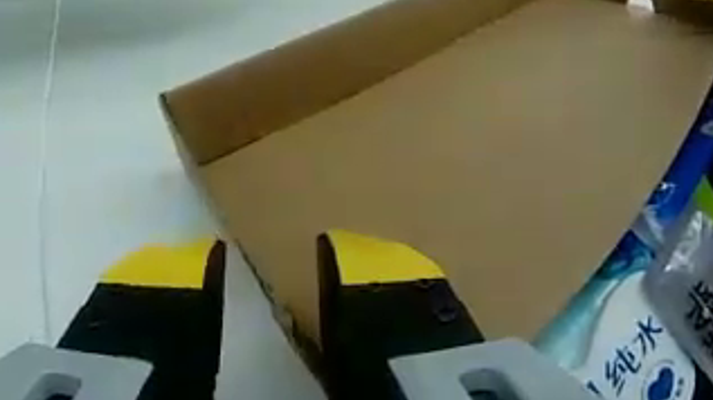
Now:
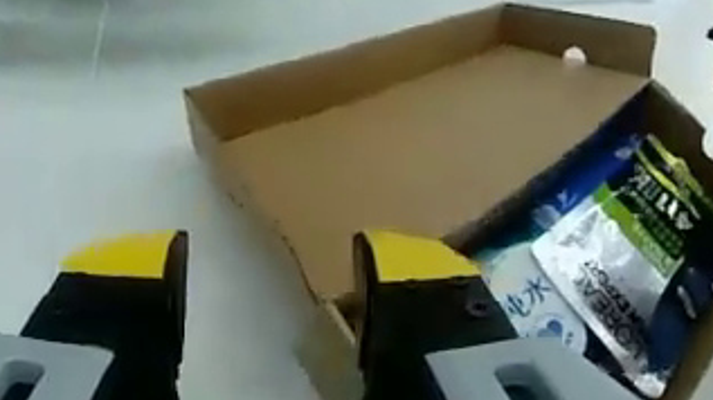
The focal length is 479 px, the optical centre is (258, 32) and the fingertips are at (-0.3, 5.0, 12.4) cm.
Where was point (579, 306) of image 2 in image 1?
[689, 344]
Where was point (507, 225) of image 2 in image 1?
[612, 251]
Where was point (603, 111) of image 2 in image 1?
[697, 82]
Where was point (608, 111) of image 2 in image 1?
[702, 82]
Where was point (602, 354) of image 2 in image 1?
[708, 393]
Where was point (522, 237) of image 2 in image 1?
[628, 263]
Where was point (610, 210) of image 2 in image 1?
out of view
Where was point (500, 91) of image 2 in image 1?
[566, 54]
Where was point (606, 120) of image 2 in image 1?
[703, 94]
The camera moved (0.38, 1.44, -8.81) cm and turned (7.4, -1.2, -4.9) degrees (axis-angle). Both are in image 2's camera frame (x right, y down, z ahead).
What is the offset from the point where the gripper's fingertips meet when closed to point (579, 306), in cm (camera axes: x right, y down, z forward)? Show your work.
Same point in image 1: (689, 344)
Lens distortion: too large to triangulate
Depth by eye ≈ 16.2 cm
Right of the camera ≈ 15.4 cm
Down from the camera ≈ 13.2 cm
Offset = (right, down, depth) − fingertips = (15.4, 13.2, 16.2) − (-0.3, 5.0, 12.4) = (15.7, 8.2, 3.8) cm
Between the fingers? no
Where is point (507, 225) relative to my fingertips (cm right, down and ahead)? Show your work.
Same point in image 1: (612, 251)
Lens distortion: too large to triangulate
Depth by eye ≈ 21.3 cm
Right of the camera ≈ 13.1 cm
Down from the camera ≈ 10.2 cm
Offset = (right, down, depth) − fingertips = (13.1, 10.2, 21.3) − (-0.3, 5.0, 12.4) = (13.4, 5.2, 8.9) cm
Between the fingers? no
